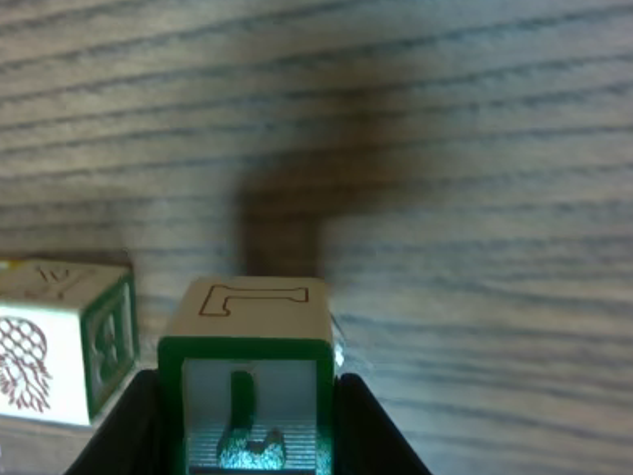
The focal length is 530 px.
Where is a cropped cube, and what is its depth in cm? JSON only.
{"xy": [246, 346], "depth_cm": 7.9}
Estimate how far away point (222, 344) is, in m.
0.08
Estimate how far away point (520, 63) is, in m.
0.12
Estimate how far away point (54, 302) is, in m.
0.12
